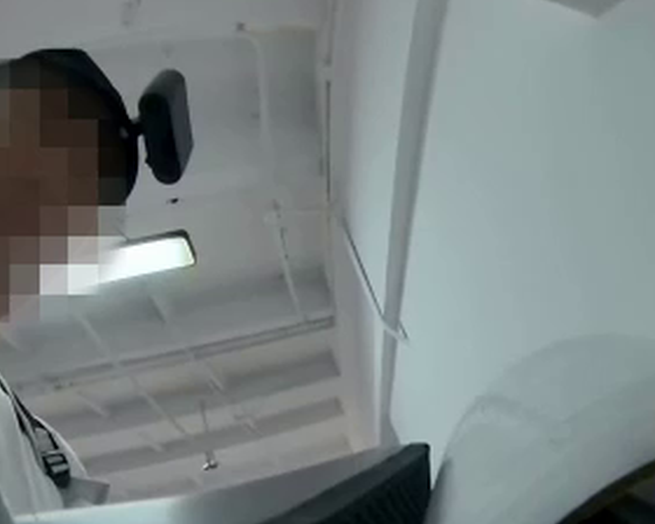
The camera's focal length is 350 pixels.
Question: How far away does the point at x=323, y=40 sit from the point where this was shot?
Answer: Roughly 1.784 metres.

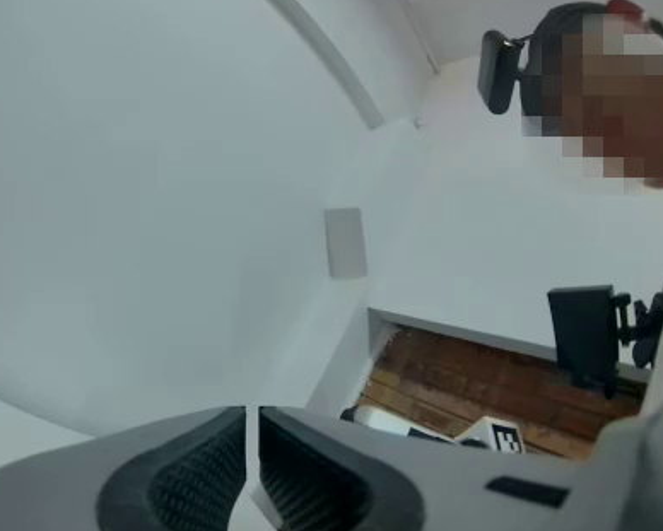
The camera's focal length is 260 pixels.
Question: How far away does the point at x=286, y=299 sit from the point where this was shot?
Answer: Roughly 0.818 metres.

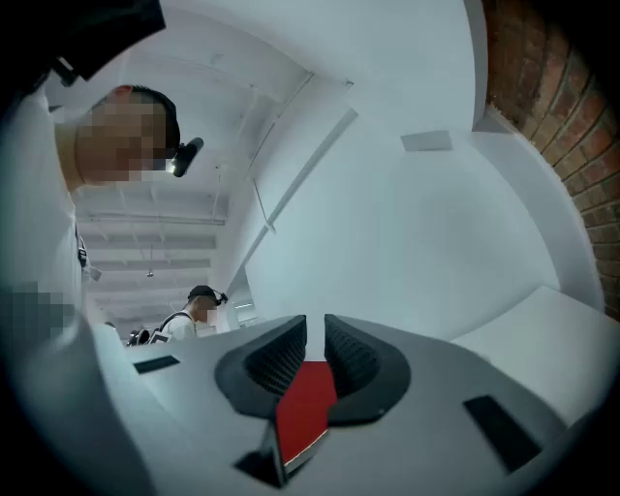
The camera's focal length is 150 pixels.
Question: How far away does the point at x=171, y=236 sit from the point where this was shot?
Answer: Roughly 2.827 metres.

